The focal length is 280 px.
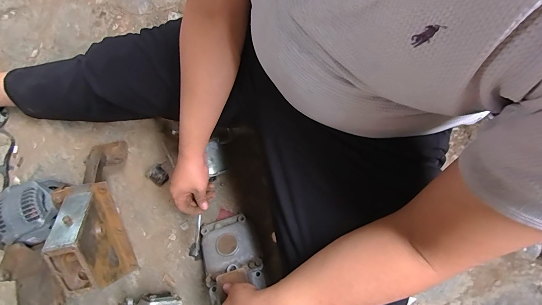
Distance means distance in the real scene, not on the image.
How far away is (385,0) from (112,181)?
731 millimetres

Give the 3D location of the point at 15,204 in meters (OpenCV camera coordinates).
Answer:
(-0.522, 0.105, 0.550)

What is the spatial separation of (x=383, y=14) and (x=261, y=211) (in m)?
0.551

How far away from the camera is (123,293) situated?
0.628m

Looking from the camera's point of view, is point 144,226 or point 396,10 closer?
point 396,10

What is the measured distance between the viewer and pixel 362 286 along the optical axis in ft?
1.089

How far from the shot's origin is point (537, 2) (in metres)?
0.145

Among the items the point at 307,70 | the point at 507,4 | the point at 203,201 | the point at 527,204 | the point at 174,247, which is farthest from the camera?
the point at 174,247

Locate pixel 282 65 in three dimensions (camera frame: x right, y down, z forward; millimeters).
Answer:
(14, -109, 350)

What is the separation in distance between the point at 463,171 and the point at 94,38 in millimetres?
944

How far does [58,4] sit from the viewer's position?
823 millimetres

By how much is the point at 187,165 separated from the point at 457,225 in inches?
16.59

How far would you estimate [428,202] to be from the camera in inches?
11.95

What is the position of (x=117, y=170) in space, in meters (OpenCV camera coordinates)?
(-0.405, 0.048, 0.720)

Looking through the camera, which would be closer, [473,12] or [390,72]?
[473,12]

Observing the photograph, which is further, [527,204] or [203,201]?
[203,201]

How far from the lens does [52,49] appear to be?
771mm

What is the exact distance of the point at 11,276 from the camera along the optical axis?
20.26 inches

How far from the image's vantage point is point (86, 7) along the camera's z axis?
2.685 feet

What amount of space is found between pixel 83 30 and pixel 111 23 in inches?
3.20

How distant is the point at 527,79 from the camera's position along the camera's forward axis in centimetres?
17.2

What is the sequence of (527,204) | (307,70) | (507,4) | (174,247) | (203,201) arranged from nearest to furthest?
(507,4), (527,204), (307,70), (203,201), (174,247)

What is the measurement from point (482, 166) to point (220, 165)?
509 millimetres
